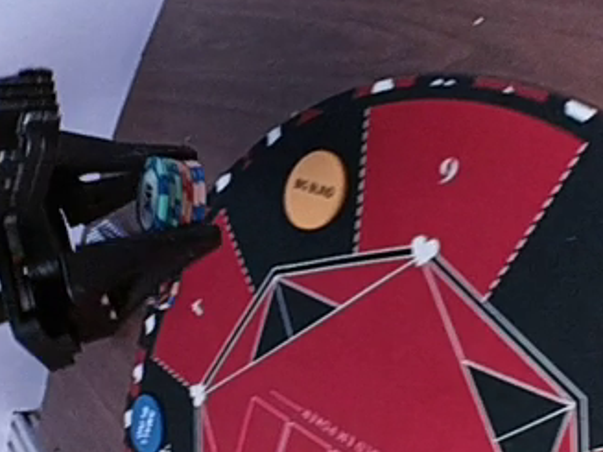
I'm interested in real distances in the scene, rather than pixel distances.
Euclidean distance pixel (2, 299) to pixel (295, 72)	25.3cm.
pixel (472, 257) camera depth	29.6cm.
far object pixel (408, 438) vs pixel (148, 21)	Pixel (148, 21).
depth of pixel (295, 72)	42.7cm.
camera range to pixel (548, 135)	27.8cm.
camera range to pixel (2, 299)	25.8cm.
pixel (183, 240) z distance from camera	27.9cm.
